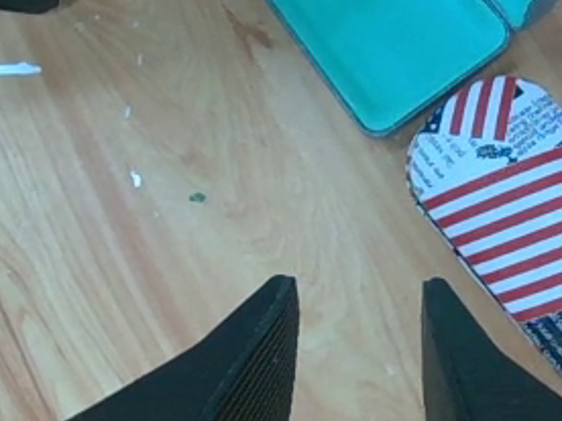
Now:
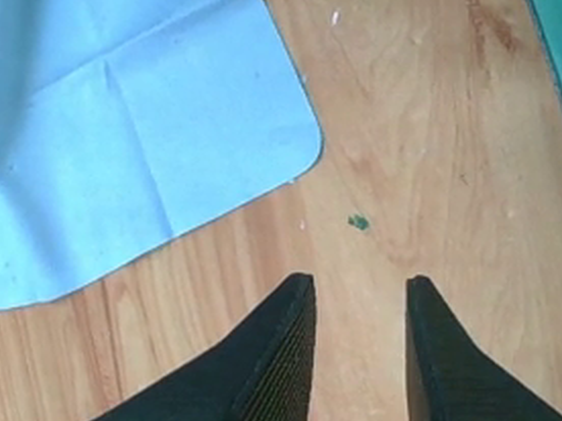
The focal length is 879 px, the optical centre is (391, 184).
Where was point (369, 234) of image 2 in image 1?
[208, 204]
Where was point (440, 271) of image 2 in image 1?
[266, 210]
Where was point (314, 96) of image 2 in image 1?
[139, 119]
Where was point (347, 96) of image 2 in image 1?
[163, 112]
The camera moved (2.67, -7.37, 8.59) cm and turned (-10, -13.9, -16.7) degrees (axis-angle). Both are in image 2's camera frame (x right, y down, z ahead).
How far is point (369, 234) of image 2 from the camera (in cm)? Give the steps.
Match in image 1: (208, 204)
Lens distortion: small
Corrected for the turn = (208, 204) rotated by (10, 13.9, 16.7) degrees = (445, 30)
Shift in y = 30 - 234 = -204 px
Pixels from centre = 30 - 184 = -154 px
Depth = (focal length * move down - pixels from centre * move ahead) / shift = (879 * (-7.37) - (-154) * 8.59) / (-204) = (-6478.23 - (-1322.86)) / (-204) = -5155.37 / (-204) = 25.3 cm
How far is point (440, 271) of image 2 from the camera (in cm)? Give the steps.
Match in image 1: (266, 210)
Lens distortion: small
Corrected for the turn = (266, 210) rotated by (10, 13.9, 16.7) degrees = (498, 51)
Shift in y = 51 - 271 = -220 px
Pixels from centre = 51 - 184 = -133 px
Depth = (focal length * move down - pixels from centre * move ahead) / shift = (879 * (-7.37) - (-133) * 8.59) / (-220) = (-6478.23 - (-1142.47)) / (-220) = -5335.76 / (-220) = 24.3 cm
